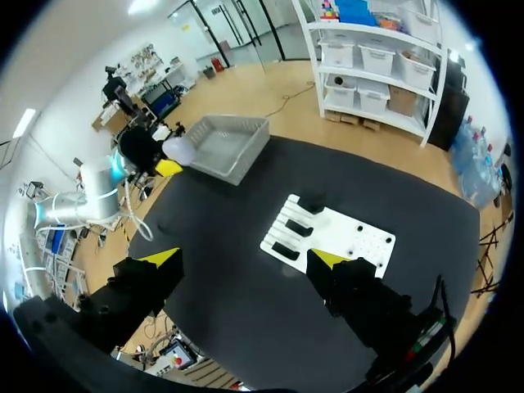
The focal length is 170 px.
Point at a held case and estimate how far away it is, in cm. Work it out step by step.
Pixel: (178, 150)
Endpoints: (173, 160), (186, 137)
Apparent size = √((186 - 173)² + (160 - 137)²) = 26 px
Real size ≈ 3.6 cm
Depth = focal length · real size / apparent size = 170 · 3.6 / 26 = 23.5 cm
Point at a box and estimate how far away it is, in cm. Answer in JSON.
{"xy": [225, 143], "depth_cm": 66.0}
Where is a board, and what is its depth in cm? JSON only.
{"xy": [327, 235], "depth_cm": 35.3}
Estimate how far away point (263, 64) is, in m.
2.958
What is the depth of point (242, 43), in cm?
281.1
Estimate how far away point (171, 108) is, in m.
3.203
